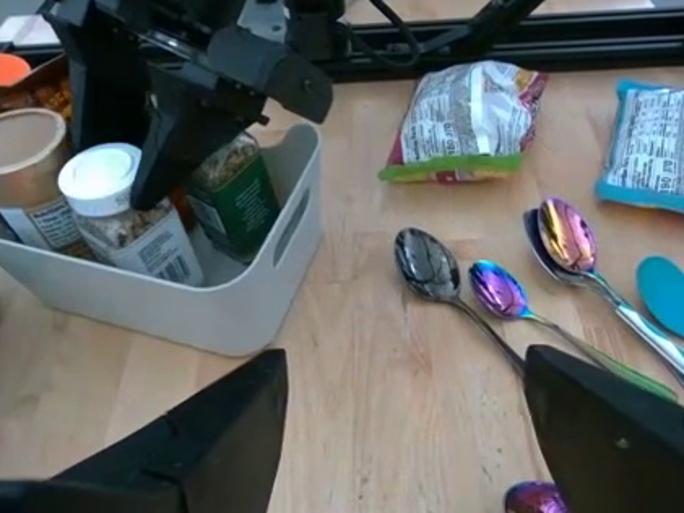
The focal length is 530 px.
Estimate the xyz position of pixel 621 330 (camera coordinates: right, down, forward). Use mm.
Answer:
(168, 44, 310)

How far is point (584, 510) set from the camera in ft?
0.268

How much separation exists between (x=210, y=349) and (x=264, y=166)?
12.2 cm

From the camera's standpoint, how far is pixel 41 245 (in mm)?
297

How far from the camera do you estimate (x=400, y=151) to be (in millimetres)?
392

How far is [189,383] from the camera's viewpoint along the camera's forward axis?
0.312m

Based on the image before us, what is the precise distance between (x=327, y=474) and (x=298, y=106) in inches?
7.23

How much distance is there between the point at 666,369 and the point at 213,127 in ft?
0.919

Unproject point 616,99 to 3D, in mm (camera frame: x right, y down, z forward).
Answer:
(240, -137, 456)

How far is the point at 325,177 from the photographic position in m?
0.418

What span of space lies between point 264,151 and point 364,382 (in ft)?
0.546

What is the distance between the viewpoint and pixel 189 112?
0.805 feet

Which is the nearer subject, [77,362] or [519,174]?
[77,362]

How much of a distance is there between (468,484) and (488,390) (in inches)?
2.15

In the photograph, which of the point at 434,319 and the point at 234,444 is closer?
the point at 234,444

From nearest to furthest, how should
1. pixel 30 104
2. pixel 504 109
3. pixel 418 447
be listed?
pixel 418 447, pixel 30 104, pixel 504 109

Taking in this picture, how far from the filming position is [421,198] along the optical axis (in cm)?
39.6

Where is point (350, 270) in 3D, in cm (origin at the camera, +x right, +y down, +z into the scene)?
(0.6, 1.0, 35.7)

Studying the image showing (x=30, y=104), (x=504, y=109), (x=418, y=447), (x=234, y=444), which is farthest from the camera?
(x=504, y=109)

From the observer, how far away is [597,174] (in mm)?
398

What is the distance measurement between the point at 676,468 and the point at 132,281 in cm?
26.4

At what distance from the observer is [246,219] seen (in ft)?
1.126
